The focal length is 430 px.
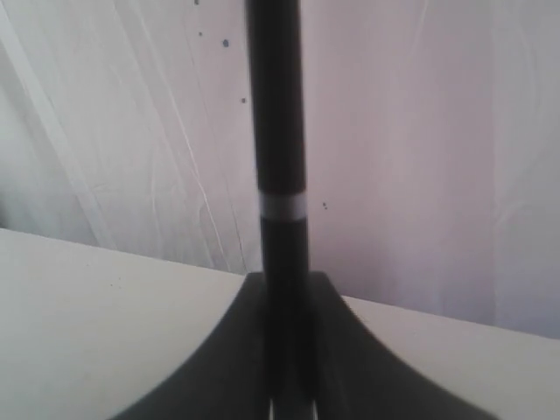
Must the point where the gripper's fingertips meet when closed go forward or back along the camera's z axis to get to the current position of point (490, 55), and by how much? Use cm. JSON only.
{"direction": "forward", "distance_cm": 31.7}

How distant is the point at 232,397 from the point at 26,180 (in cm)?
117.5

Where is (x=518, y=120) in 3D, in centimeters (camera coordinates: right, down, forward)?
(25.1, -7.5, 45.7)

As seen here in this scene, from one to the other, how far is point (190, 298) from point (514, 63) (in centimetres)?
51.0

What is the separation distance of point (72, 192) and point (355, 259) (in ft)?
2.237

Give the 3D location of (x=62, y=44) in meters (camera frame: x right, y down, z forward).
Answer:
(-0.379, -0.258, 0.762)

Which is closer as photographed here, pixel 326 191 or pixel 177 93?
pixel 326 191

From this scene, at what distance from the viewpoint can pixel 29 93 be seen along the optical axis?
0.884 m

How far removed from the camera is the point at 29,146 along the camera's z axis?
0.983 m

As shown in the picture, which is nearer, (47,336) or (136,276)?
(47,336)

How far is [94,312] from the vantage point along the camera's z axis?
0.652 m

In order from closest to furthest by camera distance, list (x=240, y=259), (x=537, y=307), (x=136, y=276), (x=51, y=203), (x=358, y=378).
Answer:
(x=358, y=378)
(x=537, y=307)
(x=136, y=276)
(x=240, y=259)
(x=51, y=203)

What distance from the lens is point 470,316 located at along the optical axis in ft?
1.980

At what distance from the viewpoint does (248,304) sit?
0.321 feet

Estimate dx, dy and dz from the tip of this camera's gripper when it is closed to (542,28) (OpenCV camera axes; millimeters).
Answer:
(245, -187, 287)

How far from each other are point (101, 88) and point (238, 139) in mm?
288

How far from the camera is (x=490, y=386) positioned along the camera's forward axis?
433 mm

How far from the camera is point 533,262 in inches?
20.70

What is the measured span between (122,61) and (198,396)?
28.70 inches

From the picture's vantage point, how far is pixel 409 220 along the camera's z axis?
0.578m

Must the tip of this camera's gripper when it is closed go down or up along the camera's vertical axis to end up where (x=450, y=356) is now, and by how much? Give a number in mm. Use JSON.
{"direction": "down", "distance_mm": 146}

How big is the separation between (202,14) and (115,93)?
25.1cm

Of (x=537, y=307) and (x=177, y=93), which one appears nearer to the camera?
(x=537, y=307)

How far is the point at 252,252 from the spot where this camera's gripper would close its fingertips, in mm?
656

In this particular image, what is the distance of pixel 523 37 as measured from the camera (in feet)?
1.368

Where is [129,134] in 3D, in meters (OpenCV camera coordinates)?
(-0.271, -0.104, 0.788)

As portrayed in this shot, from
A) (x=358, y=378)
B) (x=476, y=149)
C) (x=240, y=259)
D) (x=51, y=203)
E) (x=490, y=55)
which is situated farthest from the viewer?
(x=51, y=203)
